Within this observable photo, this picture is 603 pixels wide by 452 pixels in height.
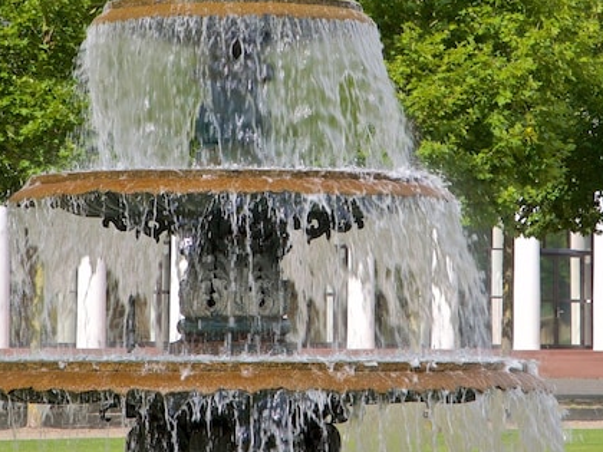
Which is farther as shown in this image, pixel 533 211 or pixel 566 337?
pixel 566 337

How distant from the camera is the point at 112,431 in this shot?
32.6 metres

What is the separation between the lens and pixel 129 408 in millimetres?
15043

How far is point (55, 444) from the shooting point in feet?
90.9

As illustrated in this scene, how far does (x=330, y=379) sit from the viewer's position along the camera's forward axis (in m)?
14.1

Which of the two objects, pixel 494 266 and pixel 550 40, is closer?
pixel 550 40

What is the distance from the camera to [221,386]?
14.0 metres

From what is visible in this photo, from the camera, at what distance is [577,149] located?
37.1 m

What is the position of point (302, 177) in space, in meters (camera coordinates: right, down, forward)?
(0.01, -0.35, 14.57)

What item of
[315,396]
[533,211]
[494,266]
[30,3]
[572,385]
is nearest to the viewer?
[315,396]

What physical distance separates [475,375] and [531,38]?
55.7 feet

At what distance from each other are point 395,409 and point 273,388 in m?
9.89

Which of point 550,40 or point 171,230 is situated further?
point 550,40

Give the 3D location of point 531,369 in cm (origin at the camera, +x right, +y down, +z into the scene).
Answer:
(176, 109, 1547)

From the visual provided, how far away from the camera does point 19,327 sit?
52.3m

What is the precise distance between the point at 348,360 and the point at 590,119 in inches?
924

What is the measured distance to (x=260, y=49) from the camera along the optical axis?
1599 cm

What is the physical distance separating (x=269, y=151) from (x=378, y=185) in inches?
64.4

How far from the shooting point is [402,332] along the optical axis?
157ft

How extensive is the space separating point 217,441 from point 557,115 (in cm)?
1861

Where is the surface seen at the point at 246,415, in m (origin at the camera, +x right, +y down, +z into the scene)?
(-0.41, 1.40, 14.98)

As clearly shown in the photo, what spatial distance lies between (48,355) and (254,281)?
168 cm

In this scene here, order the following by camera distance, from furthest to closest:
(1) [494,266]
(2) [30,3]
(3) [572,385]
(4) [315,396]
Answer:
1. (1) [494,266]
2. (3) [572,385]
3. (2) [30,3]
4. (4) [315,396]
